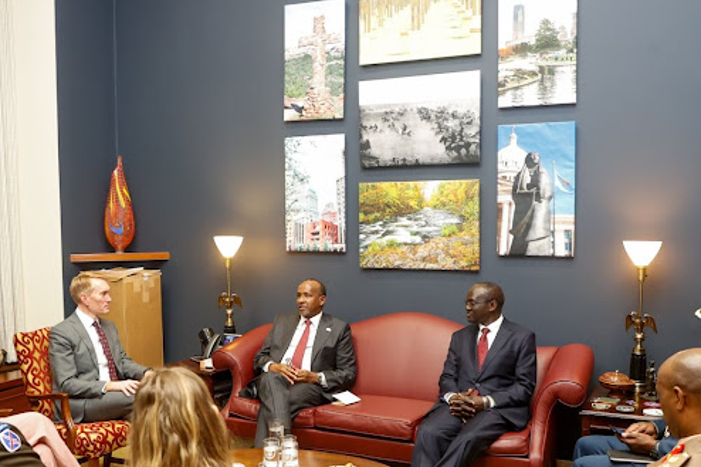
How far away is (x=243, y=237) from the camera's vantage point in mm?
6302

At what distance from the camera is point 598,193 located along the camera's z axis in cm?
519

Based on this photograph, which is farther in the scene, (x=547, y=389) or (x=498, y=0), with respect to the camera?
(x=498, y=0)

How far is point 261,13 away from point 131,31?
4.35ft

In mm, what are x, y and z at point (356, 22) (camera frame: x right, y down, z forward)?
(48, -1614, 5892)

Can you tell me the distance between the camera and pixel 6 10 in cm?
597

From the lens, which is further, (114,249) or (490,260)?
(114,249)

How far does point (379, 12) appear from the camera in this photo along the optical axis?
18.9ft

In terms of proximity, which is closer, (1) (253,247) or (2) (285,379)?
(2) (285,379)

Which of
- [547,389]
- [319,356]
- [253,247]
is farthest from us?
[253,247]

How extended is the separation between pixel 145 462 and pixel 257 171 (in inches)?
181

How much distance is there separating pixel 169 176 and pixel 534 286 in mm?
3282

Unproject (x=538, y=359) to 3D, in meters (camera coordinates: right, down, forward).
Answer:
(1.27, 0.85, 5.04)

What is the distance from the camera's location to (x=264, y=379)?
16.6 feet

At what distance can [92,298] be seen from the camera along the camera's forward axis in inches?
191

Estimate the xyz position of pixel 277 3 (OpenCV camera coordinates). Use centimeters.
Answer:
(-59, -185, 620)

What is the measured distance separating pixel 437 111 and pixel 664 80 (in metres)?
1.53

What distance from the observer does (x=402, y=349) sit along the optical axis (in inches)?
213

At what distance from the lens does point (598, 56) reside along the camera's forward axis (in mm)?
5186

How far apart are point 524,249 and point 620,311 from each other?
77cm

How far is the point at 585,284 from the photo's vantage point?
5.22 metres

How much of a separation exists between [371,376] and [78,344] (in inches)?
80.3

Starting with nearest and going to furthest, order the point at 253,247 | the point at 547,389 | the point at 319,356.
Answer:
the point at 547,389
the point at 319,356
the point at 253,247
